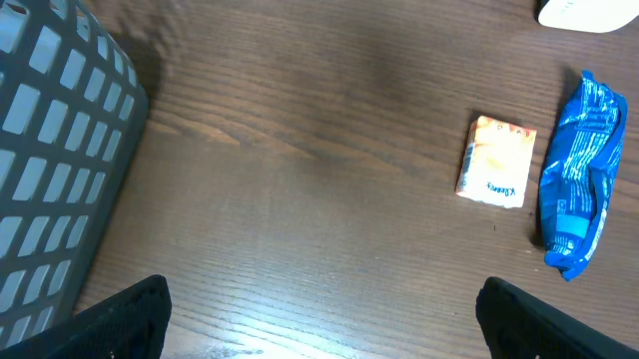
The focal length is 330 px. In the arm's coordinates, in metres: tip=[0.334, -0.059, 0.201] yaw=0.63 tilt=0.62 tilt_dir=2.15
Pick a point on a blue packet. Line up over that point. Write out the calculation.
Blue packet: at (584, 151)
Spot straight below the gripper: (313, 254)
Gap right in the picture: about 0.253 m
Gap up in the picture: about 0.097 m
Picture right, in the arm's axes = (cos(yaw), sin(yaw)) = (cos(0.63), sin(0.63)) = (0.808, 0.589)
Picture up, in the arm's axes = (-sin(yaw), cos(yaw)) = (-0.589, 0.808)
Move = gap right * picture right + gap up * picture up = 0.253 * (0.808, 0.589) + 0.097 * (-0.589, 0.808) = (0.147, 0.227) m
Goal = tip + move = (0.334, -0.059) + (0.147, 0.227) = (0.481, 0.168) m
Distance to move = sqrt(0.147^2 + 0.227^2) = 0.270 m
Already lined up (within 0.02 m)? 0.270 >= 0.02, so no
